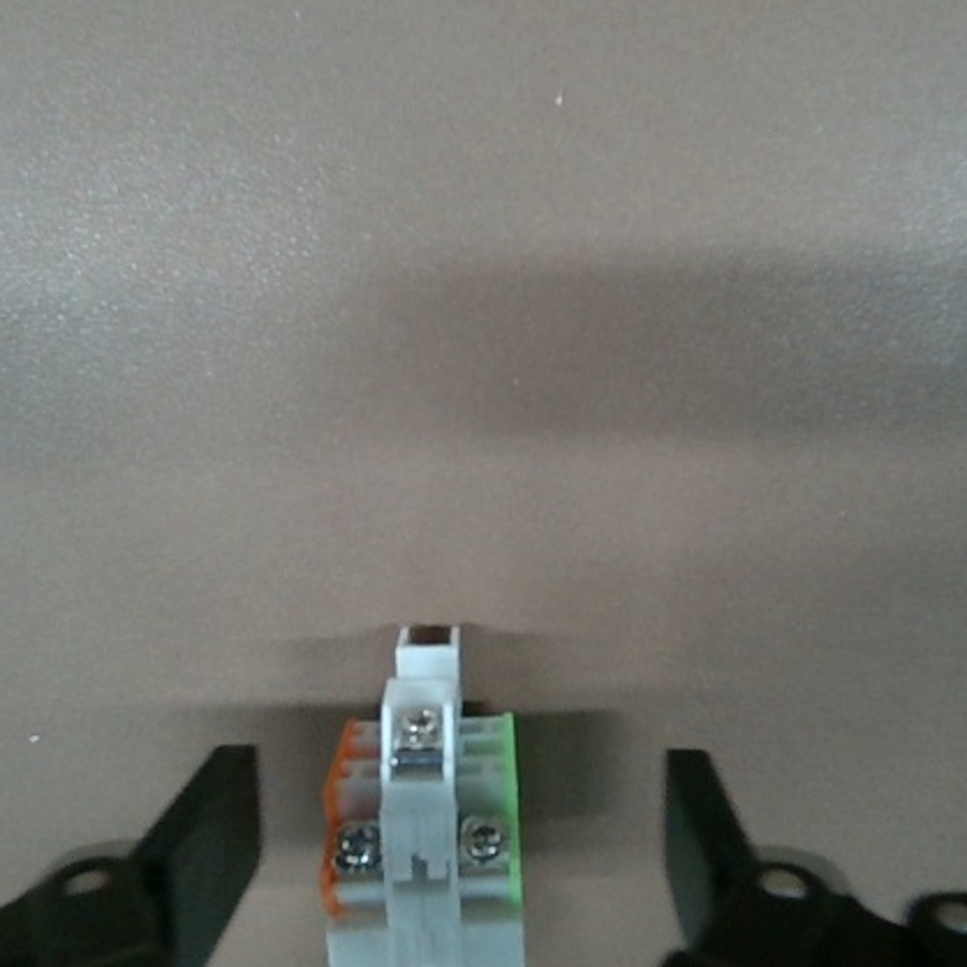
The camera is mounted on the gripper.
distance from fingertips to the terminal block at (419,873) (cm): 3.3
